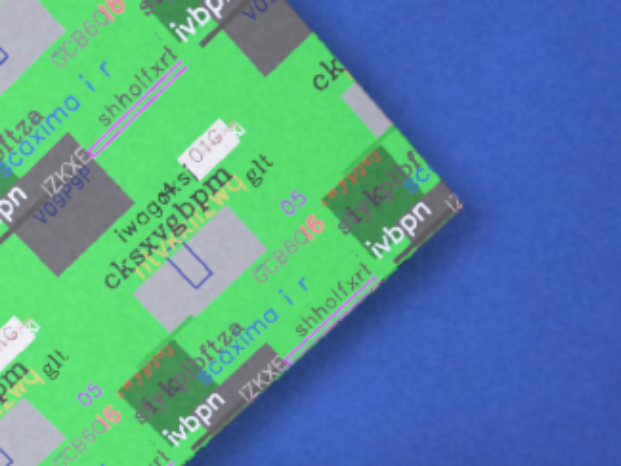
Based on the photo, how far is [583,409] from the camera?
7.75 inches

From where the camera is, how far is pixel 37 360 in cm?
14.7

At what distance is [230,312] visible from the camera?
155mm

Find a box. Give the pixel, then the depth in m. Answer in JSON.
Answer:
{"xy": [58, 243], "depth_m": 0.150}

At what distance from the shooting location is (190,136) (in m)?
0.156

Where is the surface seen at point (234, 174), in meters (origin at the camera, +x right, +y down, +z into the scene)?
(-0.021, -0.015, 0.157)

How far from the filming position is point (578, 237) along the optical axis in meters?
0.199

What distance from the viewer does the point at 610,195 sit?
0.661 ft

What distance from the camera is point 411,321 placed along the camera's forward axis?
0.627 feet

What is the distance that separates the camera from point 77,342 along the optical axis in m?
0.149

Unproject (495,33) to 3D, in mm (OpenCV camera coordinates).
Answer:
(58, -61, 199)
